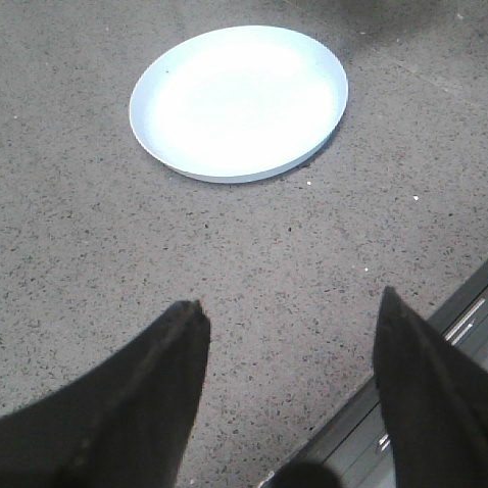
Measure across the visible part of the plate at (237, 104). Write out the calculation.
Physical span ~ 18.0 cm
Edge pixels: (130, 104), (345, 104)
Span in pixels = 345 - 130 = 215 px
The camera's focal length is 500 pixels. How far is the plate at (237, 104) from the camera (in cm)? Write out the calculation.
Depth = focal length * physical span / span in pixels = 500 * 18.0 / 215 = 41.9 cm
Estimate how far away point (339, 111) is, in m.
0.408
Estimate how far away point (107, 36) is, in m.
0.515
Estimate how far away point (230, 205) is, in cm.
37.7
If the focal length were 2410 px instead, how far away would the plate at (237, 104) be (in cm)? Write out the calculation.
Depth = focal length * physical span / span in pixels = 2410 * 18.0 / 215 = 201.8 cm
